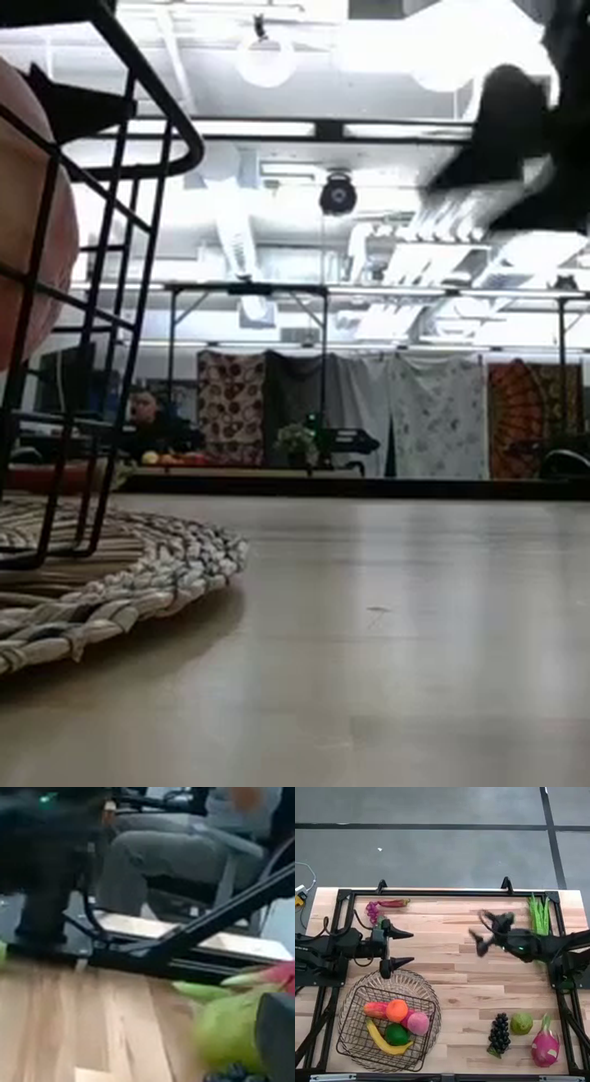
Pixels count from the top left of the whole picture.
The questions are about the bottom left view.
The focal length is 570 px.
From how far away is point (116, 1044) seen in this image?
55.8 cm

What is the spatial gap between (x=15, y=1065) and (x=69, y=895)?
0.251 m

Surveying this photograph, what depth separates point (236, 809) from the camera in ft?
5.856

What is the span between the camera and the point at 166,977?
710 mm

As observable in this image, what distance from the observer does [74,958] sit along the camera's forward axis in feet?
2.202

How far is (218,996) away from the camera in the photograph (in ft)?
2.206

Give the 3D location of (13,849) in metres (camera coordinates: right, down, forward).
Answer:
(-0.075, -0.048, 0.311)

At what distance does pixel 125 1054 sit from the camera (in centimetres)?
54.7

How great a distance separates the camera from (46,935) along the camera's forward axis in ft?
2.223

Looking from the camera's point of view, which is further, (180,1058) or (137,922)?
(137,922)

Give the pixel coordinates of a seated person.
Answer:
[234, 793]

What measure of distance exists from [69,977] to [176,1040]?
0.142m

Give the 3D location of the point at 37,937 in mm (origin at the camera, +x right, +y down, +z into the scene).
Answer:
(-132, 3, 675)

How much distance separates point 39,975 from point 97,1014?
0.289 ft

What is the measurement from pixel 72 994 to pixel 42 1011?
0.053m

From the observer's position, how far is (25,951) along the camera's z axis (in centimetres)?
66.1
